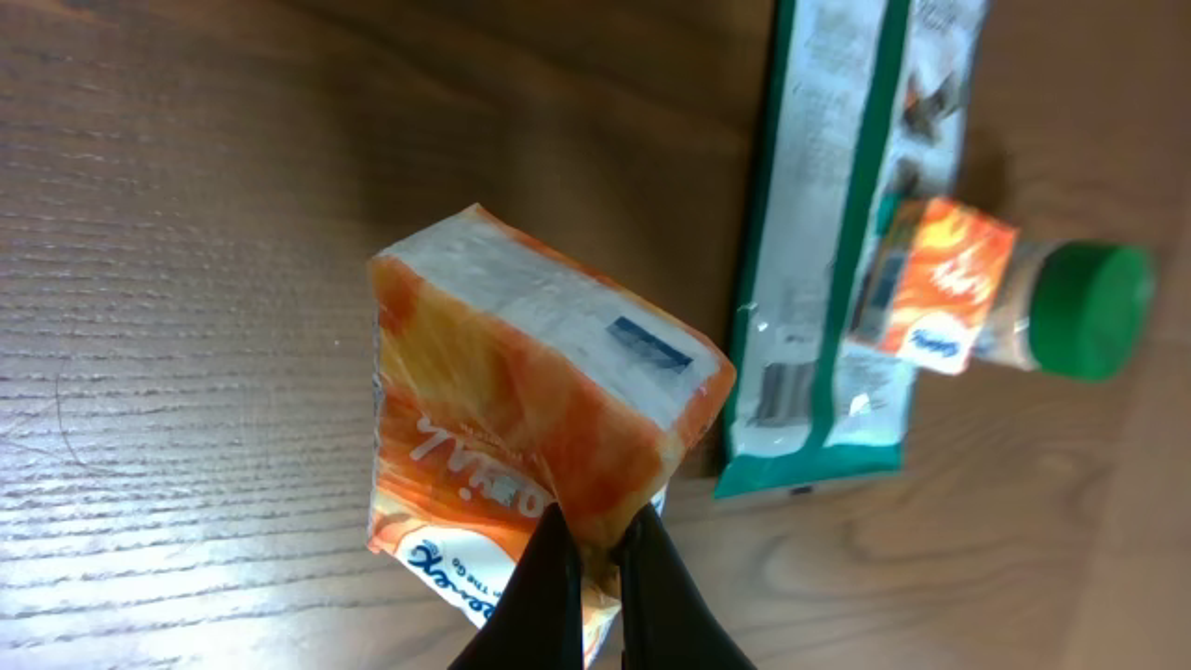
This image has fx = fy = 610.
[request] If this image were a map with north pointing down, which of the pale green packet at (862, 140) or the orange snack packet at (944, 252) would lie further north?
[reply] the orange snack packet
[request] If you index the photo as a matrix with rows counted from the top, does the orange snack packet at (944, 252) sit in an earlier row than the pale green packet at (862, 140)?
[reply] no
